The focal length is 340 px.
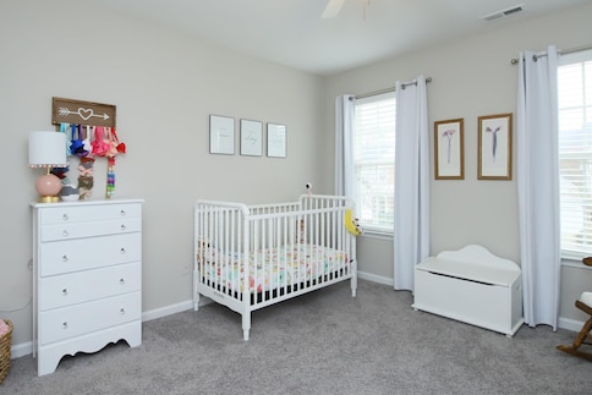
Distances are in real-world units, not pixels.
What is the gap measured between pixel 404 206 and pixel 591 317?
156cm

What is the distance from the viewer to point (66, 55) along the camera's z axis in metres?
2.19

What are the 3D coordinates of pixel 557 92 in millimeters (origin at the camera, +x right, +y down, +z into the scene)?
(1911, -782, 2676)

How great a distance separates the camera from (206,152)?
3.02 m

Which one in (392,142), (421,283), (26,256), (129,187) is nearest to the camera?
(26,256)

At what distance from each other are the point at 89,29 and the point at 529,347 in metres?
3.73

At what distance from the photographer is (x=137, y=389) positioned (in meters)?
1.83

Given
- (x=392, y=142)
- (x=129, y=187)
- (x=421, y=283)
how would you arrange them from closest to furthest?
(x=129, y=187), (x=421, y=283), (x=392, y=142)

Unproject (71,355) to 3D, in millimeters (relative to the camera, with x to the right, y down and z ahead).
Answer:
(-1377, 964, 2049)

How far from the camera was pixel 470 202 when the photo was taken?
127 inches

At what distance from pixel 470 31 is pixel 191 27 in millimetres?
2342

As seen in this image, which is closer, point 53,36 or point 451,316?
point 53,36

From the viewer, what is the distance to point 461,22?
281 cm

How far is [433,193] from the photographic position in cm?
342

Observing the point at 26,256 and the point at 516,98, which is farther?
the point at 516,98

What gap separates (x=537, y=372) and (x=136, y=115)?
3.12 meters

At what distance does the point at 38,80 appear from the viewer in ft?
6.83

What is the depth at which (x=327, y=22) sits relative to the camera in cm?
270

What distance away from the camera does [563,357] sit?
2.36 metres

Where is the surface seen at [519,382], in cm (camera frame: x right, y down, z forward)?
(123, 102, 207)

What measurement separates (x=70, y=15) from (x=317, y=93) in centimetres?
265

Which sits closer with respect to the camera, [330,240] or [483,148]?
[483,148]

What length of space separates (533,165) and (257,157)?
2.32 m
